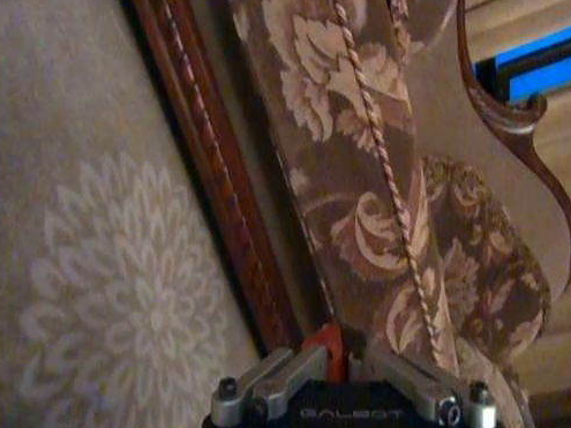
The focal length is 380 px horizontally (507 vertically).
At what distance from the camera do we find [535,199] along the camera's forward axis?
1512 mm

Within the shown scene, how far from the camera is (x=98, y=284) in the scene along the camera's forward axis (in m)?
0.576

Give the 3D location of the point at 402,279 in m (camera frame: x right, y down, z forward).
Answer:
(0.209, 0.088, 0.651)

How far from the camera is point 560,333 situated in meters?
2.368

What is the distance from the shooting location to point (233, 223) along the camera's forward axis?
0.750m

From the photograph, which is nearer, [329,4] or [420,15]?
[329,4]

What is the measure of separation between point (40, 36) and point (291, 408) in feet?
1.944

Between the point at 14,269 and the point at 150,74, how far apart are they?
37.7 cm

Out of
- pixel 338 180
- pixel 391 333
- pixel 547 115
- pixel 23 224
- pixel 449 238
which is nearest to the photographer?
pixel 23 224

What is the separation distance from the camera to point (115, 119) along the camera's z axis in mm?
654

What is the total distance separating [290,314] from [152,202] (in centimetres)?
33.0

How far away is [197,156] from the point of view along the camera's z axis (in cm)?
70.5

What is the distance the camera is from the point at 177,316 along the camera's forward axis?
2.359 ft

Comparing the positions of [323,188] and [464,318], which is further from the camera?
[464,318]

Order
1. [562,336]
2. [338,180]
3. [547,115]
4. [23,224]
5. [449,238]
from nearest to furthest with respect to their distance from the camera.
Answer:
[23,224], [338,180], [449,238], [547,115], [562,336]

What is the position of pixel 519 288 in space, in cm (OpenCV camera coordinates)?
(90.6, 21.8, 136.4)

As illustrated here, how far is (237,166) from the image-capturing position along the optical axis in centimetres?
71.3

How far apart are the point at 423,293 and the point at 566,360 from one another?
2541 millimetres

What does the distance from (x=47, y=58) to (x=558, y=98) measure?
2.235 metres

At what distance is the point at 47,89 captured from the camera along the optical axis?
553 mm

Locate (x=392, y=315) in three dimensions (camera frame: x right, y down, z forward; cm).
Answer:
(19.8, 14.0, 67.4)

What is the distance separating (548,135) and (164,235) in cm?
210.5

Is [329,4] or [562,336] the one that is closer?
[329,4]
